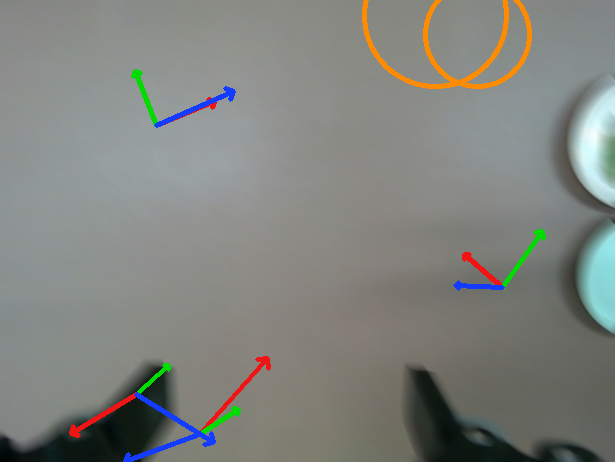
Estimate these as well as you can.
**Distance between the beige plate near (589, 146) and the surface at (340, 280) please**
0.422 m.

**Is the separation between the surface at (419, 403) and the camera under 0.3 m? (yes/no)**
Yes.

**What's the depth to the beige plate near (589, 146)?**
0.590 m.

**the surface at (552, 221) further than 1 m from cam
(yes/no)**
No.

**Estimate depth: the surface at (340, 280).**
0.634 m.

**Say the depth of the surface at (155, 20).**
0.596 m.

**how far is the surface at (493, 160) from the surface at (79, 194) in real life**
0.636 m.

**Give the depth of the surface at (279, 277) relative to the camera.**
0.636 m.

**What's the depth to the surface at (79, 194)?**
0.629 m.

